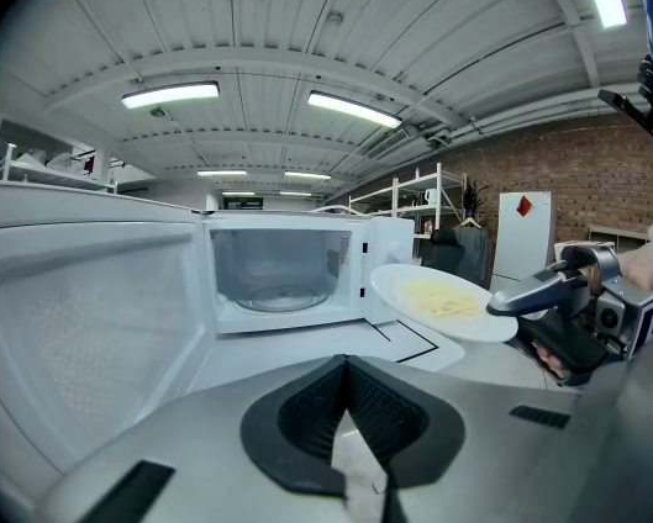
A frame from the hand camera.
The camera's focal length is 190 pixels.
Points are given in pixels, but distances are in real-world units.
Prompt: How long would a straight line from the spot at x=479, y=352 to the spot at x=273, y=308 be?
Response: 44 centimetres.

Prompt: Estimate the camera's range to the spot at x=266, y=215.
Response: 32 centimetres.

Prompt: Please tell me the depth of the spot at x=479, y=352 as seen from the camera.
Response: 28 centimetres.

